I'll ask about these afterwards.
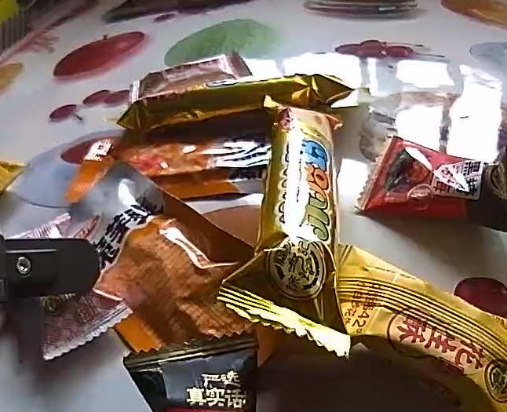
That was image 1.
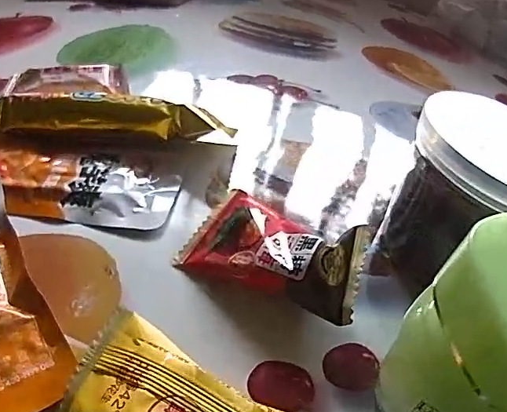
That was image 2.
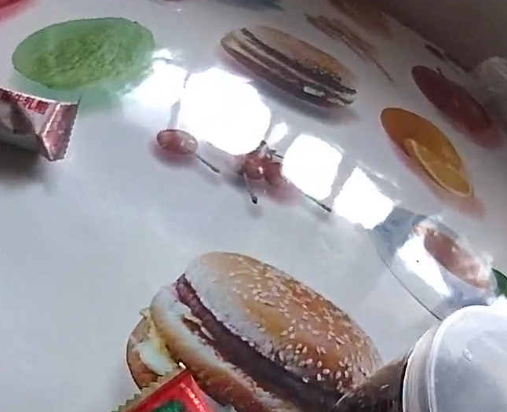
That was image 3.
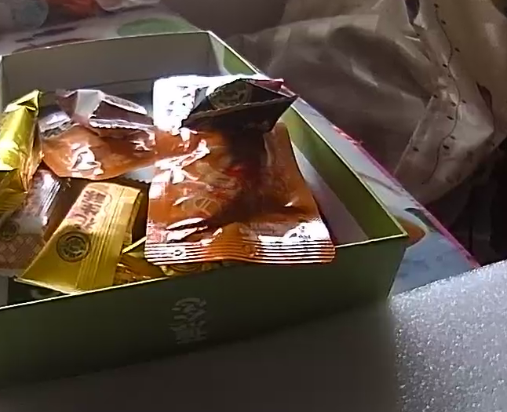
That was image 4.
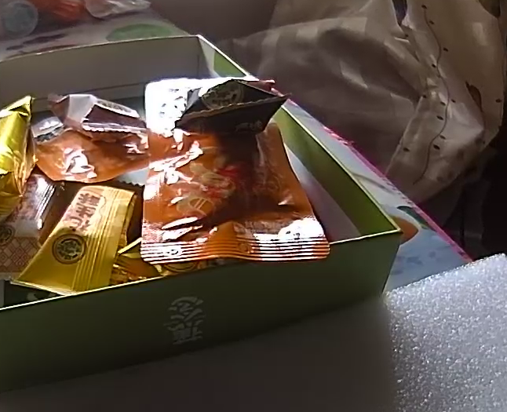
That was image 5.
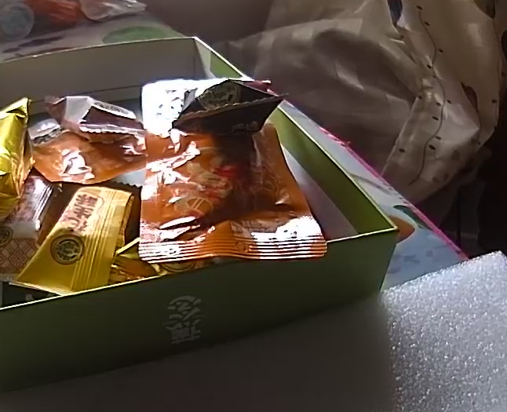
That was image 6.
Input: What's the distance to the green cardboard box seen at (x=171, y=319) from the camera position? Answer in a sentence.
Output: The camera sees the green cardboard box seen at (x=171, y=319) at a depth of 13.5 cm.
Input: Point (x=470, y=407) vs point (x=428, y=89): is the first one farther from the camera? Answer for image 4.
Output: nope
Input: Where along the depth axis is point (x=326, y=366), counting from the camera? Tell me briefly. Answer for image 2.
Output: Point (x=326, y=366) is at a depth of 14.7 cm.
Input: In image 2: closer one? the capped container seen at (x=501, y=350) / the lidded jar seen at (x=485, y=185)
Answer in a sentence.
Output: Looking at the capped container seen at (x=501, y=350) and the lidded jar seen at (x=485, y=185), what sits nearer the lens is the capped container.
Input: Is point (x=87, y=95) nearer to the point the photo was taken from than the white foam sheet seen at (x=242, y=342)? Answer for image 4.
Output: nope
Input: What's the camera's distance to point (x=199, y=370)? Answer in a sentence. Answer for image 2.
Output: From where the picture was taken, point (x=199, y=370) is about 11.5 cm away.
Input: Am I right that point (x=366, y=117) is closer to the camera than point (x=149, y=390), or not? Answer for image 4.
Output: nope
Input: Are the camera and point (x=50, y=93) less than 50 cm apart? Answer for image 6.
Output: yep
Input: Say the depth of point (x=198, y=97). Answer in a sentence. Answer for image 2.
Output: Judging by eye, point (x=198, y=97) is 27.1 cm from the camera.
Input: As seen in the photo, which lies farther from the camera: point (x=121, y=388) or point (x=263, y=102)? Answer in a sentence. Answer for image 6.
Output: Measured from the camera, the farther of point (x=121, y=388) and point (x=263, y=102) is point (x=263, y=102).
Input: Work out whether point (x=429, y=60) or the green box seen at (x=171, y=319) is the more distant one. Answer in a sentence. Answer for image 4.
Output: Between point (x=429, y=60) and the green box seen at (x=171, y=319), the more distant from the lens is point (x=429, y=60).
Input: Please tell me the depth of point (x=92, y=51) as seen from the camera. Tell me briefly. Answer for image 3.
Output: From the lens, point (x=92, y=51) is about 25.6 cm away.
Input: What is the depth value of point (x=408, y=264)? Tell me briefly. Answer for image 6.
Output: The camera is separated from point (x=408, y=264) by 19.3 cm.
